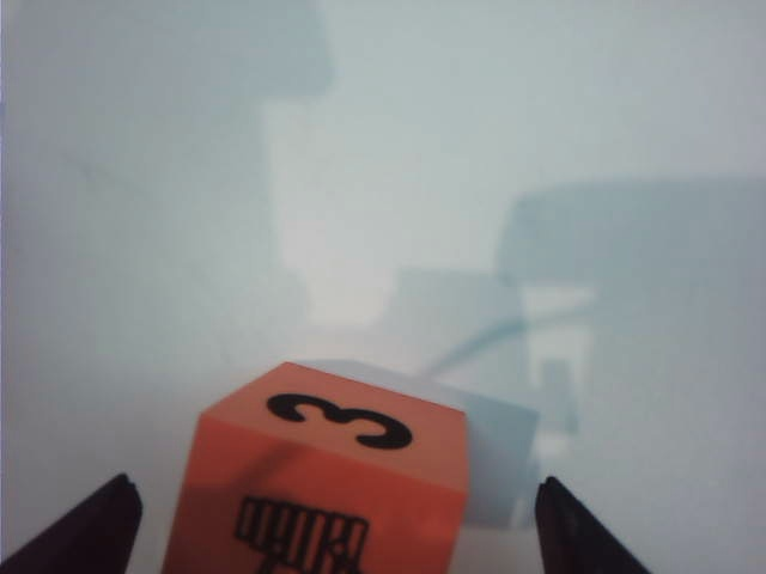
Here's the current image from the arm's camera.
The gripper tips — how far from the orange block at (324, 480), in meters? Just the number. 0.004
